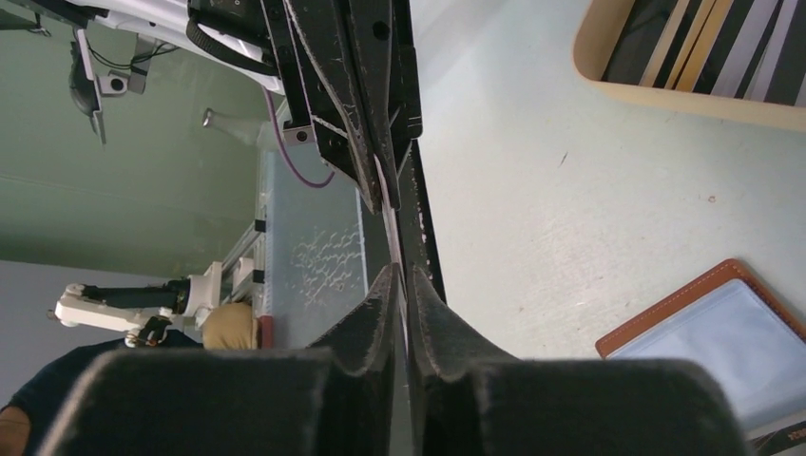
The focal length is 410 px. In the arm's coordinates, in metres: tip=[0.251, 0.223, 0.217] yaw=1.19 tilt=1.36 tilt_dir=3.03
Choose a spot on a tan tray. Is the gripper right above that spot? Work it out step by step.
Tan tray: at (774, 114)
Spot straight below the gripper: (644, 317)
Error right in the picture ≈ 0.095 m
Error up in the picture ≈ 0.091 m
Picture right, in the arm's axes = (cos(yaw), sin(yaw)) = (cos(1.19), sin(1.19)) = (0.372, 0.928)
Picture up, in the arm's axes = (-sin(yaw), cos(yaw)) = (-0.928, 0.372)
Move = error right × picture right + error up × picture up = 0.095 × (0.372, 0.928) + 0.091 × (-0.928, 0.372) = (-0.049, 0.122) m
New position = tip + move = (0.251, 0.223) + (-0.049, 0.122) = (0.202, 0.345) m
Distance to move = √((-0.049)² + 0.122²) = 0.131 m
Lined up (within 0.02 m)? 0.131 ≥ 0.02, so no
